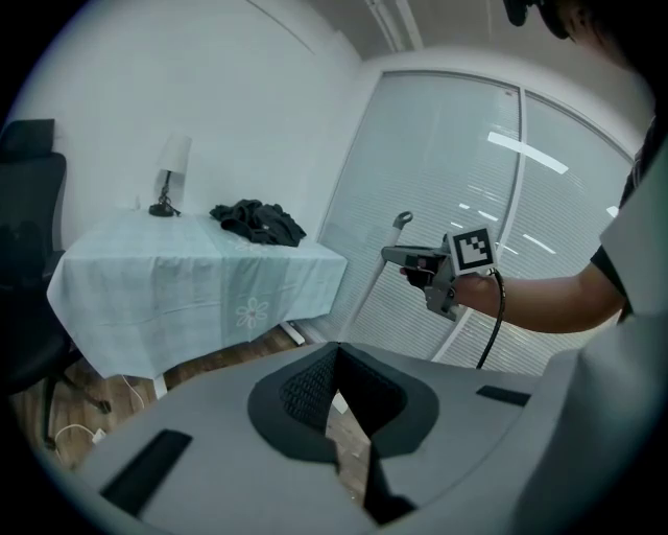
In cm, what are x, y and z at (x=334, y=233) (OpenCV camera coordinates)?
(-0.9, -22.6, 113.0)

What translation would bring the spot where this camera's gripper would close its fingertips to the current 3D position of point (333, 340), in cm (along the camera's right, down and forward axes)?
(-2.6, 54.7, 107.4)

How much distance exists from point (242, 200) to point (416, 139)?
3.796ft

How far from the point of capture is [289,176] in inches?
41.00

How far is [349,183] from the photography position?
3.433ft

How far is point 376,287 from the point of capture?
38.74 inches

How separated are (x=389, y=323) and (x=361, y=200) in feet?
2.71

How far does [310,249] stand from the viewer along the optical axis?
91.4cm

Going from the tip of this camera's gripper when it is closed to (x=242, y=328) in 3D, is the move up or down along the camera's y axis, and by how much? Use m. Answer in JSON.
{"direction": "down", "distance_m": 0.222}

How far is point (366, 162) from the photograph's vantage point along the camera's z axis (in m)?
0.97

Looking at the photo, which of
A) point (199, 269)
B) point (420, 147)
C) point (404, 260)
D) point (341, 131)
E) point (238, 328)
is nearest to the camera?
point (404, 260)

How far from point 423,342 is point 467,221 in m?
0.74

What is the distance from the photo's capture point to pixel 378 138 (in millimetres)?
906

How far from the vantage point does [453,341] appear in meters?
0.72

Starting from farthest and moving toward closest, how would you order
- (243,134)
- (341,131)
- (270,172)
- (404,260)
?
(341,131)
(270,172)
(243,134)
(404,260)

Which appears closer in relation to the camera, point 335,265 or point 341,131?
point 335,265

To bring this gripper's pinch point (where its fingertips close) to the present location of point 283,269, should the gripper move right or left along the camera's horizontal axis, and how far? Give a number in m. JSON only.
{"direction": "left", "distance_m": 0.229}

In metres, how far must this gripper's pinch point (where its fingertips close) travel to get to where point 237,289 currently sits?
0.54

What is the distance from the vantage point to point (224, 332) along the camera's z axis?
0.52 m

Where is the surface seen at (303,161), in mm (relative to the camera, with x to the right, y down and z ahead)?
(-246, -783, 1060)

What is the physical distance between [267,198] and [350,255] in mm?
700

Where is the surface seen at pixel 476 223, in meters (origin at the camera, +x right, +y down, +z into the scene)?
(0.744, -0.220, 0.658)

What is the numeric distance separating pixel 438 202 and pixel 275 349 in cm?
142.6

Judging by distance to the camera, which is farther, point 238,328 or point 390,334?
point 390,334

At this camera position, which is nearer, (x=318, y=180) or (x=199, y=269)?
(x=199, y=269)

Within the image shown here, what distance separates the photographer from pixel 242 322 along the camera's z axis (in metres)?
0.58

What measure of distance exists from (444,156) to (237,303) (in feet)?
4.20
